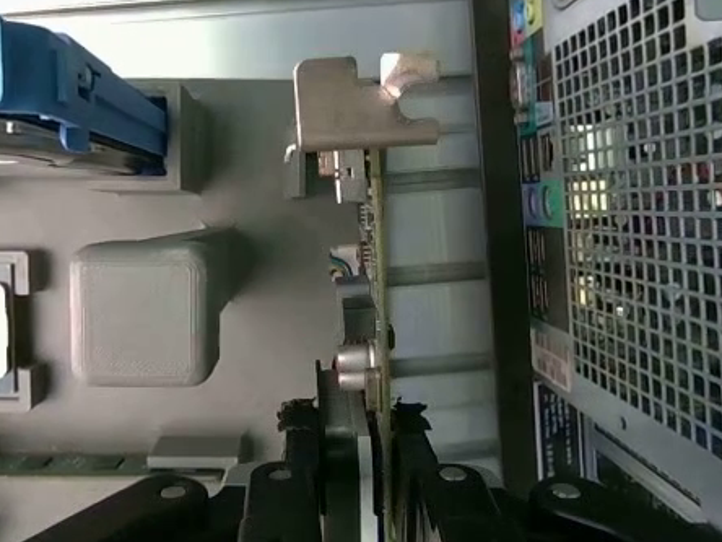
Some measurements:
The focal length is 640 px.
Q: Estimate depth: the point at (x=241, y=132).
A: 26.0cm
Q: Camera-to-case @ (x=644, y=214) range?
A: 17.1cm
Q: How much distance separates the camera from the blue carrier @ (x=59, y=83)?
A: 11.6cm
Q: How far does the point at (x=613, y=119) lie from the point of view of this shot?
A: 18.2cm
